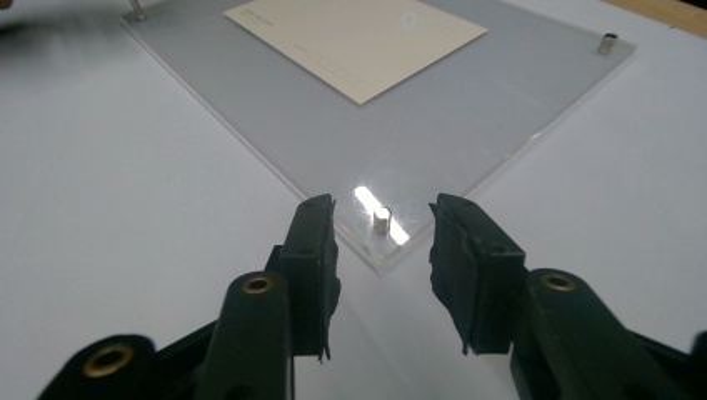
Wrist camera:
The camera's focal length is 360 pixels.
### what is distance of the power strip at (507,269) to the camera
This image doesn't seem to have a power strip in it.

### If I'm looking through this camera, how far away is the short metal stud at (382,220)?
Estimated at 17 cm.

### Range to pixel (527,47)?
Depth: 27 cm.

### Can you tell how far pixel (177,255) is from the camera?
About 17 cm.

